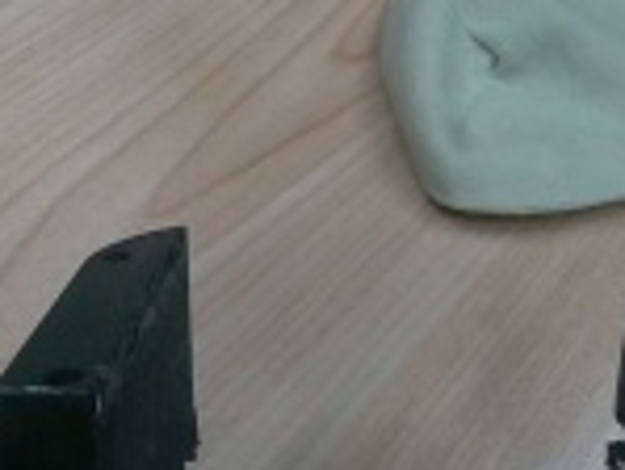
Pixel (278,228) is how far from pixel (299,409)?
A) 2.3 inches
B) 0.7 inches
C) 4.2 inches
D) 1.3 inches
D) 1.3 inches
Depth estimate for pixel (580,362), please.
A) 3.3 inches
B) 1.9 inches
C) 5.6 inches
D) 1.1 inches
C) 5.6 inches
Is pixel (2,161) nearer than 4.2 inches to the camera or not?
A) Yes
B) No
B) No
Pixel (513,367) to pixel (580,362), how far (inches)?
0.4 inches
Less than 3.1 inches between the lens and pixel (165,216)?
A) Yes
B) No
B) No
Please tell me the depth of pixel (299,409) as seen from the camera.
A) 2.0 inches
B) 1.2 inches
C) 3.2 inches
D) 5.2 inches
D) 5.2 inches
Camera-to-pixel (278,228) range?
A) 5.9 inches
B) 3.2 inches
A) 5.9 inches
